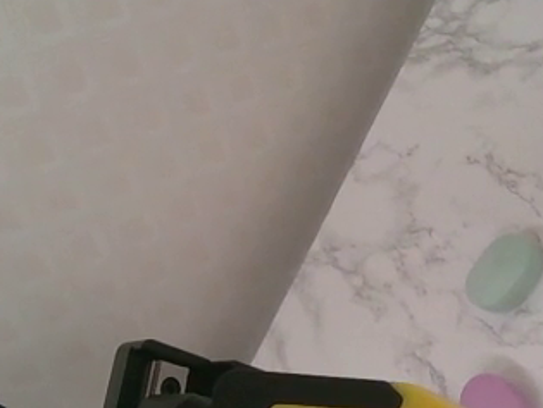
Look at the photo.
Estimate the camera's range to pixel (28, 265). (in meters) 0.622 meters.
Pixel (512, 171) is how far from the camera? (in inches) 20.7 inches.
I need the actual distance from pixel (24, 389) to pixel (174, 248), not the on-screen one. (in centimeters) 19.5 centimeters.
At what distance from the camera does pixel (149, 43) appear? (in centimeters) 62.9 centimeters.
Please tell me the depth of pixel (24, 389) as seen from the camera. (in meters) 0.648 meters.
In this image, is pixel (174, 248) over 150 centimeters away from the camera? No.
